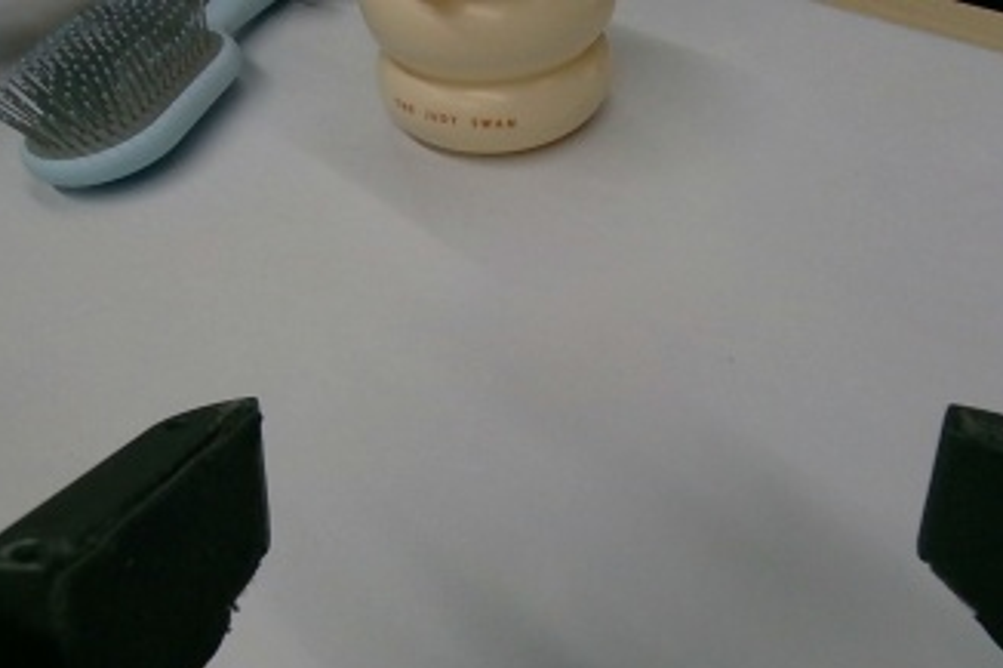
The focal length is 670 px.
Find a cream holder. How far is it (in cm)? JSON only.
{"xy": [496, 66], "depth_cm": 24.6}
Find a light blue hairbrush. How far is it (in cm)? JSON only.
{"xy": [106, 93], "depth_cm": 28.5}
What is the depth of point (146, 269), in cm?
25.1
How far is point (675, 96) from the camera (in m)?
0.31
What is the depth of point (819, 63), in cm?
31.9
